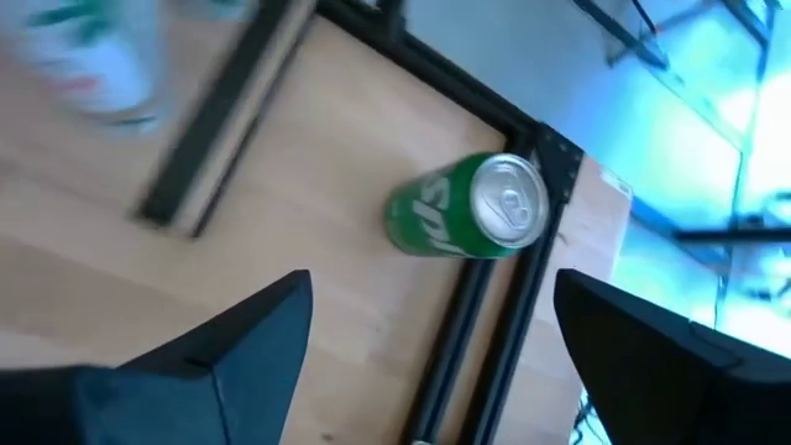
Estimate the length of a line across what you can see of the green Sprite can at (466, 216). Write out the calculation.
Actual size ≈ 6.1 cm
Edge pixels: (466, 157), (466, 256)
Size in pixels = 256 - 157 = 99 px
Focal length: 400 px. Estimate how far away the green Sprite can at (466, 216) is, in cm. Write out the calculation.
Distance from the camera = focal length × actual size / size in pixels = 400 × 6.1 / 99 = 24.6 cm
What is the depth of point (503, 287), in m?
0.368
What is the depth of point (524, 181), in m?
0.241
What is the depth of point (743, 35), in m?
2.254
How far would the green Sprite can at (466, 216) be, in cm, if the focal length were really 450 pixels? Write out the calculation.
Distance from the camera = focal length × actual size / size in pixels = 450 × 6.1 / 99 = 27.7 cm
